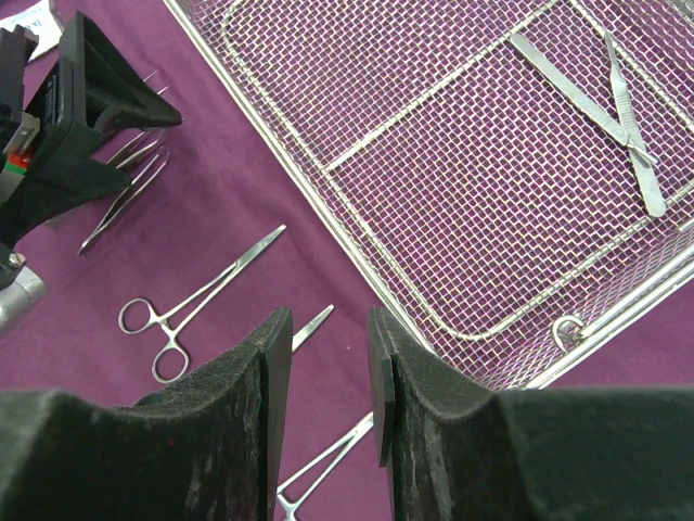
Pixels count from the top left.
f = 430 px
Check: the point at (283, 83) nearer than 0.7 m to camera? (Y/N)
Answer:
Y.
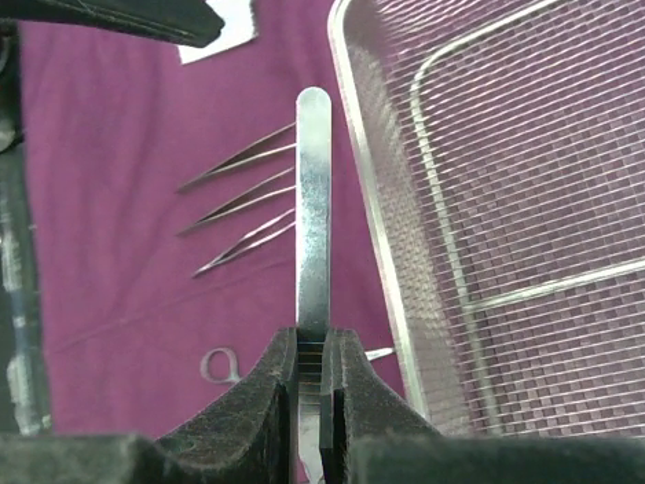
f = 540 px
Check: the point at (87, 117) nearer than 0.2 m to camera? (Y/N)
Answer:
N.
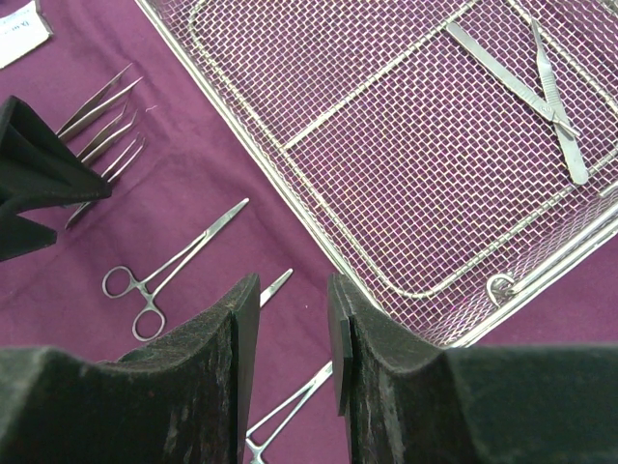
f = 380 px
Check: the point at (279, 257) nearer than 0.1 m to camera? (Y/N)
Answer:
N.
